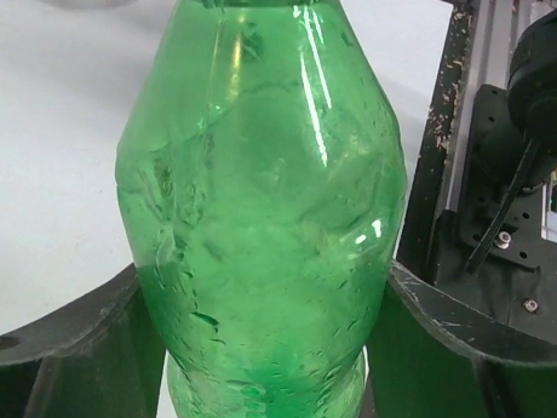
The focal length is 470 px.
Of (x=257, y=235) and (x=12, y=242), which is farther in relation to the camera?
(x=12, y=242)

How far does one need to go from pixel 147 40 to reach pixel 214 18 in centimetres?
42.5

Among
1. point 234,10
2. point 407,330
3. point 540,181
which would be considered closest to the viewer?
point 234,10

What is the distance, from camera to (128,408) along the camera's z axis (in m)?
0.100

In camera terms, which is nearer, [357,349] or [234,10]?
[234,10]

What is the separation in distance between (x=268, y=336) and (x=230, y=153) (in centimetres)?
4.0

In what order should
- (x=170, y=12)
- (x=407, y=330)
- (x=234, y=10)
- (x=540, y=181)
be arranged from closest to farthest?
(x=234, y=10), (x=407, y=330), (x=540, y=181), (x=170, y=12)

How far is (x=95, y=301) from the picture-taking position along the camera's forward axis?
10.0cm

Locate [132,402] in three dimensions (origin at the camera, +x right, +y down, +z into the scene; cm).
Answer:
(-3.2, 4.2, 10.3)

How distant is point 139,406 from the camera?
0.108 m

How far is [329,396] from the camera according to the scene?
0.121 meters

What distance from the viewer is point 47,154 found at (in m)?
0.379

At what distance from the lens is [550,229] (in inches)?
16.35

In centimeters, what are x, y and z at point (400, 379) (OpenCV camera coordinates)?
(2.6, 3.7, 10.3)

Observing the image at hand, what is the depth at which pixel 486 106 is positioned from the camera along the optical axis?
472 millimetres

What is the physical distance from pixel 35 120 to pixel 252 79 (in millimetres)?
378

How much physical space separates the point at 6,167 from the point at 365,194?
0.363 metres

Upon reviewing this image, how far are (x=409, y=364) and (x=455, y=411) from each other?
23mm

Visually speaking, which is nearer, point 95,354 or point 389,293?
point 95,354

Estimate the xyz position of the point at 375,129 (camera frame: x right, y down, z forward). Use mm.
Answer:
(18, -15, 88)

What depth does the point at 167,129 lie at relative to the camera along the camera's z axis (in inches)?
3.28

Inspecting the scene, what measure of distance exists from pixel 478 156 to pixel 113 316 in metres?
0.409

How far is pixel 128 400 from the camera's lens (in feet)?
0.328
